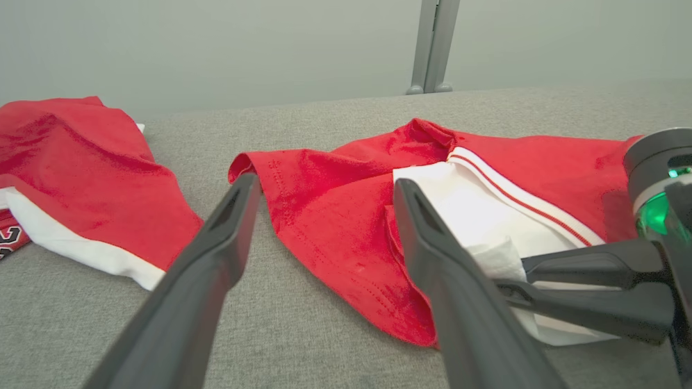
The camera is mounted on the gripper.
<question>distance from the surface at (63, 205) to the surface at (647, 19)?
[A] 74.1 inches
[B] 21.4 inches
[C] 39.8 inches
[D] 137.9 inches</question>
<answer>[C] 39.8 inches</answer>
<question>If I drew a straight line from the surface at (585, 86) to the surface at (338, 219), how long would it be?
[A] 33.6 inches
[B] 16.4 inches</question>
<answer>[B] 16.4 inches</answer>
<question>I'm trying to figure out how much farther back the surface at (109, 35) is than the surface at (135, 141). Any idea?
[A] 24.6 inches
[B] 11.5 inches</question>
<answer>[B] 11.5 inches</answer>
